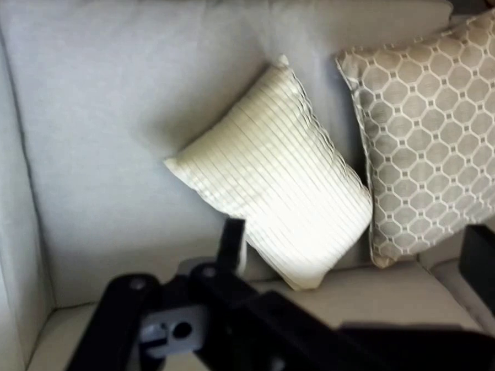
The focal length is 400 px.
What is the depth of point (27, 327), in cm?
71.9
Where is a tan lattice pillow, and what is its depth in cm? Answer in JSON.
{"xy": [455, 126], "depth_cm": 77.2}
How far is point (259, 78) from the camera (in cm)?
76.3
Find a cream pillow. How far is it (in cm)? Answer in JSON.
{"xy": [289, 182], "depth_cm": 73.7}
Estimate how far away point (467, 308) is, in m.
0.889
